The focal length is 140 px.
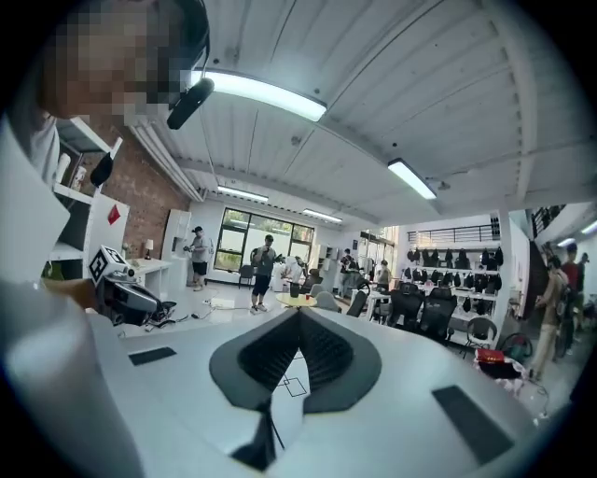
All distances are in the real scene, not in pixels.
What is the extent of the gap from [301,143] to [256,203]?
3168 millimetres

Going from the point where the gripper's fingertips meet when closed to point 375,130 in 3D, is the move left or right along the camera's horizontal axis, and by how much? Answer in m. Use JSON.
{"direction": "right", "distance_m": 0.926}

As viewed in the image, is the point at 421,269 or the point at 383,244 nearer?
the point at 421,269

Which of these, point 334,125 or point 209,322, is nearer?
point 334,125

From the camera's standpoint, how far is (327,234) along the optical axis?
5.23 metres

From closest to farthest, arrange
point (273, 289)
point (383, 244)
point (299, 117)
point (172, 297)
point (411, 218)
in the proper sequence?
point (299, 117) < point (172, 297) < point (411, 218) < point (273, 289) < point (383, 244)

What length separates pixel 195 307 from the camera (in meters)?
2.24

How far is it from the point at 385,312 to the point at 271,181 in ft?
11.90

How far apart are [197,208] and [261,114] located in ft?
12.92

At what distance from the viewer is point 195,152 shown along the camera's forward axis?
2122 mm

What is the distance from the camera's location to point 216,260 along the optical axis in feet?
14.35

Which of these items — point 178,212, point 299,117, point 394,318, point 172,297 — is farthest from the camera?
point 178,212

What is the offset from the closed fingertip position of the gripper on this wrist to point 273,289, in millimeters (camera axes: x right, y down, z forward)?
(-862, 1685, 4525)

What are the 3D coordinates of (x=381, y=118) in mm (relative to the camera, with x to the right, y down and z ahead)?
(906, -1340, 1146)

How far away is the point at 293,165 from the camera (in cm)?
240.8

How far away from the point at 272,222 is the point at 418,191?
4.29 meters

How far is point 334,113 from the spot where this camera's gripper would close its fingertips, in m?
1.89

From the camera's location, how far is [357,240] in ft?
17.32

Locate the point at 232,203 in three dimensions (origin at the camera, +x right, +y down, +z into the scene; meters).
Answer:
(-2.245, -1.185, 4.443)

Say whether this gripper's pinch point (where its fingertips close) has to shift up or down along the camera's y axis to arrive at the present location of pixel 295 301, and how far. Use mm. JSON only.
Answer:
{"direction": "down", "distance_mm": 808}

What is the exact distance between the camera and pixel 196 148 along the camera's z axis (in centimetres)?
201.3

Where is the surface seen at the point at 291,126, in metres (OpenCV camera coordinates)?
(-0.099, -1.450, 1.537)

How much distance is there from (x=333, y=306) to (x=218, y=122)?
3.22 meters

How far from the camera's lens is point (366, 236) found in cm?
521.4

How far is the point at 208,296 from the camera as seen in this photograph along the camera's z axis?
2.96 m

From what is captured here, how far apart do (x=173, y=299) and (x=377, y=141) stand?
14.757 ft

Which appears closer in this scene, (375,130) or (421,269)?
(375,130)
